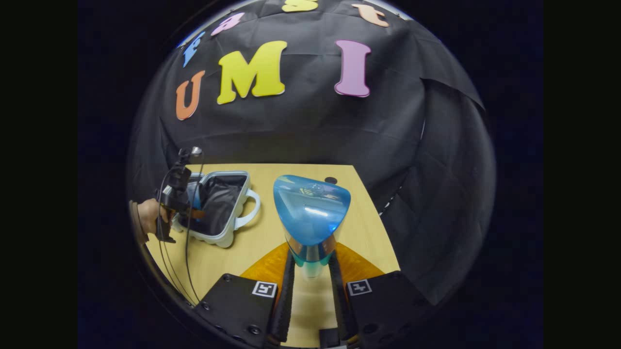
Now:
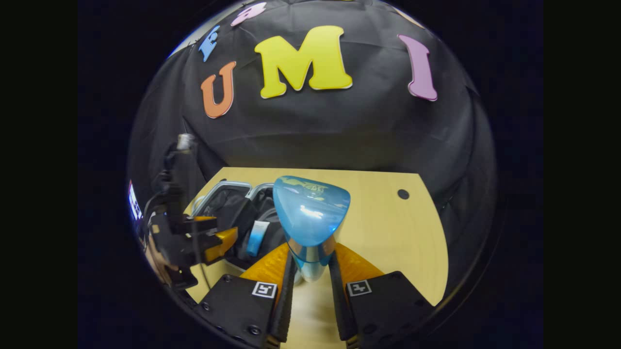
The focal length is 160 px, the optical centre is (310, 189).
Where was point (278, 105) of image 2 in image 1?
[229, 110]
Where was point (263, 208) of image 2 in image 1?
[211, 192]
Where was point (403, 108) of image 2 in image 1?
[329, 107]
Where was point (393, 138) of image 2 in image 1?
[323, 134]
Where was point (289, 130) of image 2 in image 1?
[236, 130]
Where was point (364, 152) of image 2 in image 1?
[297, 148]
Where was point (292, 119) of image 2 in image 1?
[238, 121]
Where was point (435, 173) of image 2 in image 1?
[371, 164]
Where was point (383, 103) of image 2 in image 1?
[313, 105]
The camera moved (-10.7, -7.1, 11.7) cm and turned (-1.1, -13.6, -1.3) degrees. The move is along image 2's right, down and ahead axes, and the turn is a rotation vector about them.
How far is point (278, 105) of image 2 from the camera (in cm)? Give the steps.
In image 1: (229, 110)
Lens distortion: too large to triangulate
Depth ≈ 56.0 cm
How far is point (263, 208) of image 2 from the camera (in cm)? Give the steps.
In image 1: (211, 192)
Lens distortion: too large to triangulate
Depth ≈ 51.7 cm
